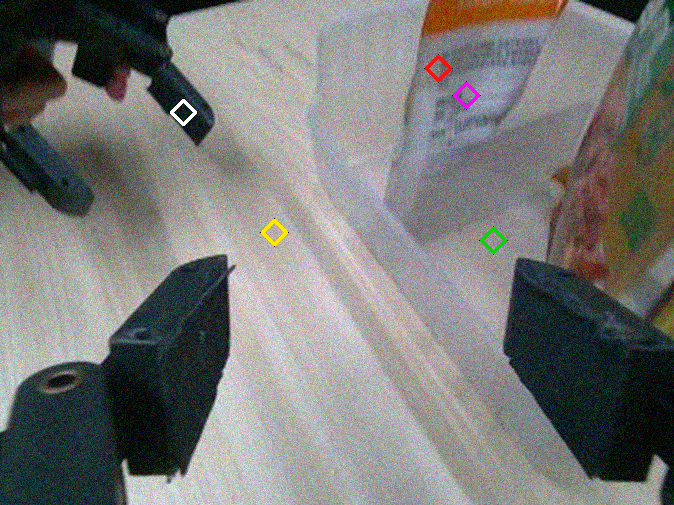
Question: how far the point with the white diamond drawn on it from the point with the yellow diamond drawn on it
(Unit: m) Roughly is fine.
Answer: roughly 0.08 m

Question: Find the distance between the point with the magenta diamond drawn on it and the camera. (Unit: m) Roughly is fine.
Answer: About 0.20 m from the camera.

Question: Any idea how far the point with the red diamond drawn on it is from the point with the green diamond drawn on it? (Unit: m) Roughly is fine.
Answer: Just about 0.11 m.

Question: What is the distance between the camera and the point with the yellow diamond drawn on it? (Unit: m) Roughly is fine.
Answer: Somewhere near 0.26 m.

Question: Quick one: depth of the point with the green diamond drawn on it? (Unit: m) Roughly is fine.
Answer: The point with the green diamond drawn on it sits about 0.26 m away.

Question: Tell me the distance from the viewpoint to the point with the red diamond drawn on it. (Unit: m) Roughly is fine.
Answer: The camera is 0.18 m from the point with the red diamond drawn on it.

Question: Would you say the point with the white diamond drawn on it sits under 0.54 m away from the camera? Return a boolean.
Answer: True

